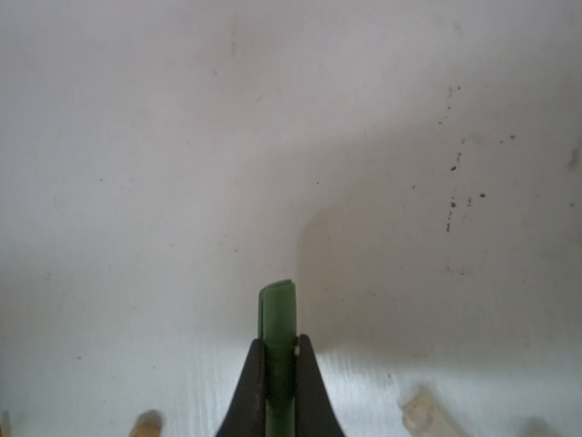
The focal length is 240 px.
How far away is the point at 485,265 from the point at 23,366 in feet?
0.89

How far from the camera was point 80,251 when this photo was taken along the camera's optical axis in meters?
0.15

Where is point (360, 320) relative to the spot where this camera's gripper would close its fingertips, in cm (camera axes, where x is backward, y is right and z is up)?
(-2.6, 3.9, 0.2)

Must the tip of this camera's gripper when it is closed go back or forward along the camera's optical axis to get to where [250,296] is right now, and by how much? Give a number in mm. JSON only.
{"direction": "forward", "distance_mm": 35}

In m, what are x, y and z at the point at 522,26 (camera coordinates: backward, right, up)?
(-0.117, 0.107, 0.084)

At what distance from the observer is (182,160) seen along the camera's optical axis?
0.14 m

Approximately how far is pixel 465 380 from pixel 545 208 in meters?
0.08

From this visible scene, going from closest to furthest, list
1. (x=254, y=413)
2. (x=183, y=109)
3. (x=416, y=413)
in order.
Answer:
1. (x=254, y=413)
2. (x=416, y=413)
3. (x=183, y=109)

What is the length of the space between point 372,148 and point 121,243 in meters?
0.15

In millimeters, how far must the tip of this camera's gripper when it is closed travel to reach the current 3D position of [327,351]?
39

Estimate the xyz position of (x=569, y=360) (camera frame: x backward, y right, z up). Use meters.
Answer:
(-0.107, 0.113, -0.054)

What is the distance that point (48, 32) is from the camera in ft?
0.54

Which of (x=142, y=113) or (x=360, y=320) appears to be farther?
(x=142, y=113)

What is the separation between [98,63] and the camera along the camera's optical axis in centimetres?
15.6

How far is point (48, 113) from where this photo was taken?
161mm

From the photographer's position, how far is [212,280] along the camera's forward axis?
0.13 m

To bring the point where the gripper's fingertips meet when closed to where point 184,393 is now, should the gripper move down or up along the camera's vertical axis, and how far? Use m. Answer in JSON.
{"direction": "down", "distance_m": 0.042}

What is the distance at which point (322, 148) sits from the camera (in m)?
0.13

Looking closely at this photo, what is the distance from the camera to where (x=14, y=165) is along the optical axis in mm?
163

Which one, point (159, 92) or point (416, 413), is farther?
point (159, 92)

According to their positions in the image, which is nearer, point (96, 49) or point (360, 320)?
point (360, 320)

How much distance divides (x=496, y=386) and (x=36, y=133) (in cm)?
29.8

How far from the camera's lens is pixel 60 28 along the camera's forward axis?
16.4cm

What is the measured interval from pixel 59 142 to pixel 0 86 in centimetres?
7.6

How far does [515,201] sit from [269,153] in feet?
0.38

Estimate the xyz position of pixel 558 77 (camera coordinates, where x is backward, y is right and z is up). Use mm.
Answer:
(-113, 119, 59)

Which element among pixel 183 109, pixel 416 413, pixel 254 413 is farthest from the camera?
pixel 183 109
